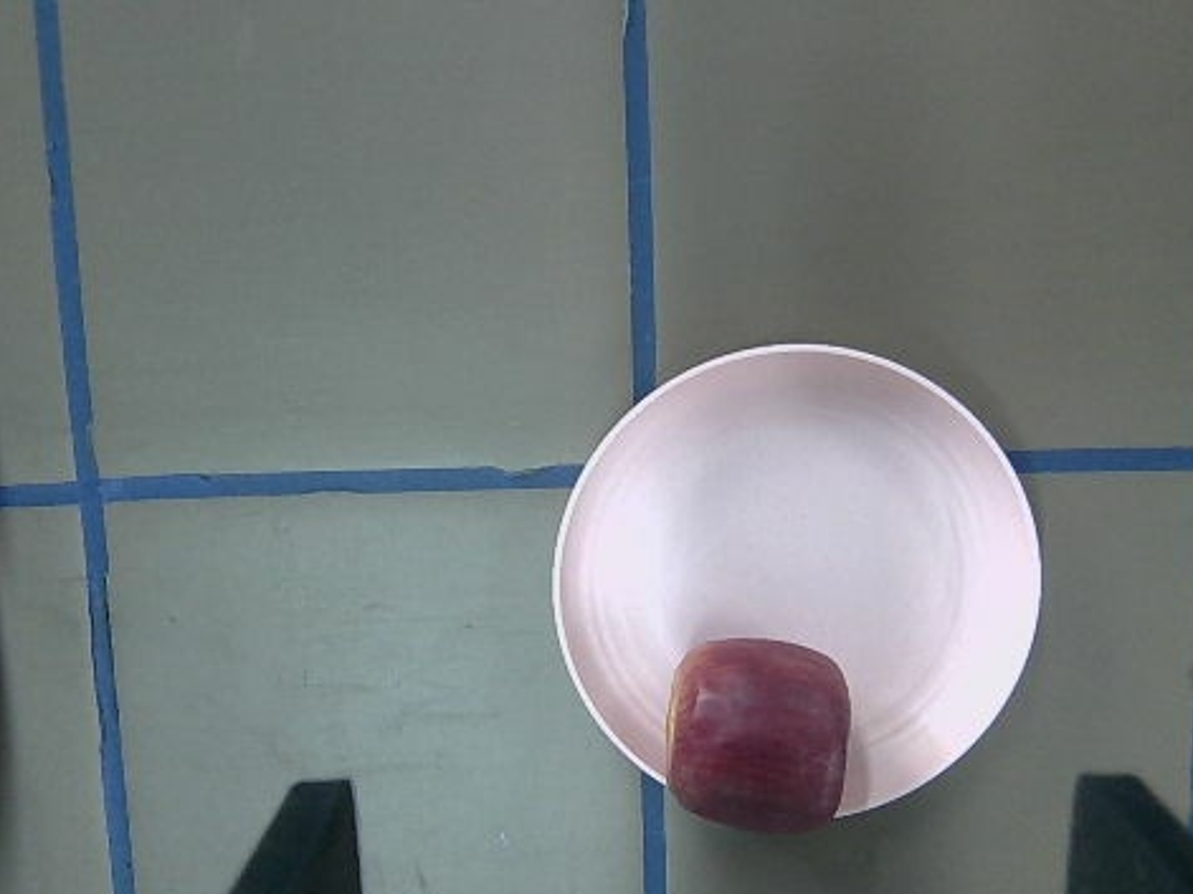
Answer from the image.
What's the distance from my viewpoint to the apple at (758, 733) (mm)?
438
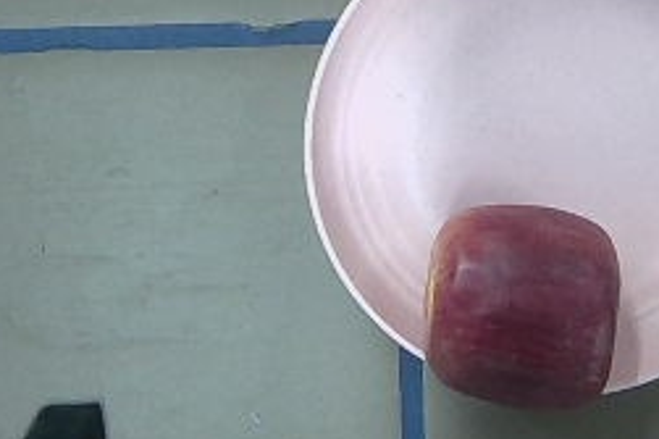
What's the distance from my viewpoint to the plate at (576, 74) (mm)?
481
